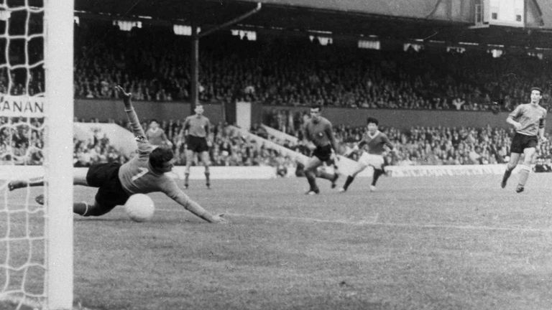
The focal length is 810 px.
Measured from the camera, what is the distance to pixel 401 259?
6.83 meters

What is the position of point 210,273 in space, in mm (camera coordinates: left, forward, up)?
(494, 6133, -898)

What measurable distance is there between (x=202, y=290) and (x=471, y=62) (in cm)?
4054

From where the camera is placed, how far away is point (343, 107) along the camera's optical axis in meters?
36.8

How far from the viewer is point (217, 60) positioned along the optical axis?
3512 centimetres

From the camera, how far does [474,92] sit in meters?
42.7

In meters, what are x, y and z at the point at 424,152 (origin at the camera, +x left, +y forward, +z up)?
(-6.62, 36.00, 0.11)

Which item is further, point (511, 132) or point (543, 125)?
point (511, 132)

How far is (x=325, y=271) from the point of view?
623 centimetres

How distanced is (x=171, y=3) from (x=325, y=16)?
718 cm

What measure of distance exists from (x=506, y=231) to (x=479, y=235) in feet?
2.03

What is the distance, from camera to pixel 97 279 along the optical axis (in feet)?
19.0

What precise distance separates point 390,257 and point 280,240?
1.54 m

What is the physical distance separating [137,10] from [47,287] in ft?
90.2

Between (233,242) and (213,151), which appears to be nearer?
(233,242)

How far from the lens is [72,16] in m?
4.49

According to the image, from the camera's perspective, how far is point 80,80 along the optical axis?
3016cm

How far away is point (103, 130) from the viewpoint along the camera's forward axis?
27891mm

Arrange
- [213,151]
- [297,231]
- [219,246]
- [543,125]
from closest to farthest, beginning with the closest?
[219,246] → [297,231] → [543,125] → [213,151]

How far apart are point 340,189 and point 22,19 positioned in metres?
15.8

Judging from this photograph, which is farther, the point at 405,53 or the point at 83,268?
the point at 405,53

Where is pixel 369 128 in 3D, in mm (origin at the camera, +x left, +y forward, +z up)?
(-2148, 18484, 617)

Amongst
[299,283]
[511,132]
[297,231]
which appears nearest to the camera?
[299,283]
